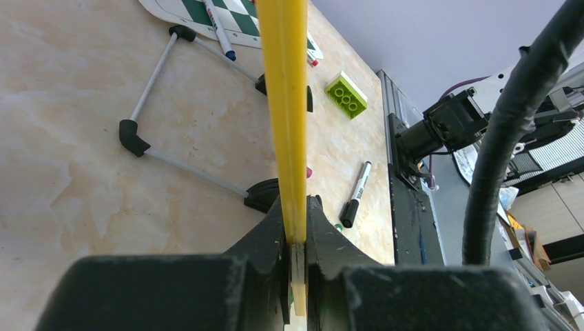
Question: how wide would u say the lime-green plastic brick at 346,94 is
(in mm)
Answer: Somewhere near 41 mm.

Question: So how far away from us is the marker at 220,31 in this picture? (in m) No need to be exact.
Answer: That's 0.32 m.

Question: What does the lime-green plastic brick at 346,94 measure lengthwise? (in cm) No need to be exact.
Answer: Roughly 7 cm.

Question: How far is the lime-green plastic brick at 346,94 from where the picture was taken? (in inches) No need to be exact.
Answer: 18 in from the camera.

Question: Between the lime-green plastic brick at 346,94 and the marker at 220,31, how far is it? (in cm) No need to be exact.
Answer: 22 cm or so.

